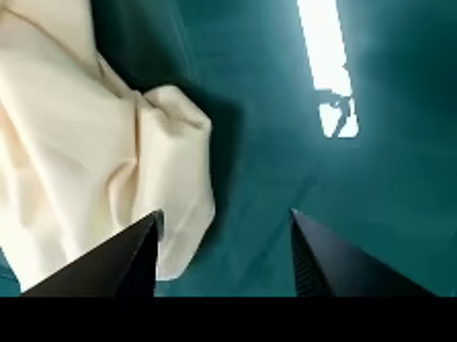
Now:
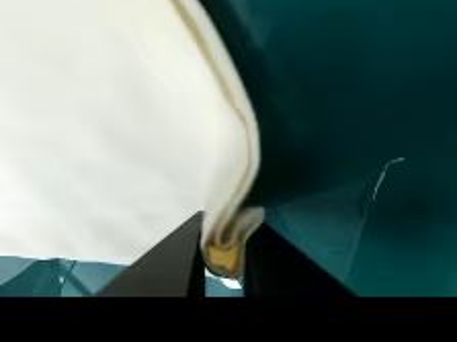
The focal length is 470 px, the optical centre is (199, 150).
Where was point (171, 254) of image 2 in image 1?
on the gripper
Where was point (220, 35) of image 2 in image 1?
out of view
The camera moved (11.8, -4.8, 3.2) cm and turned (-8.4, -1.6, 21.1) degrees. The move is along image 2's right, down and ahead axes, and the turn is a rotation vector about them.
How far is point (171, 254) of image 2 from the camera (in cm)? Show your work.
Match in image 1: it moves with the camera, so can't triangulate
Estimated depth ≈ 12.7 cm
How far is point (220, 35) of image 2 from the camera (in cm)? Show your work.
Match in image 1: out of view, so can't triangulate
Estimated depth ≈ 14.6 cm
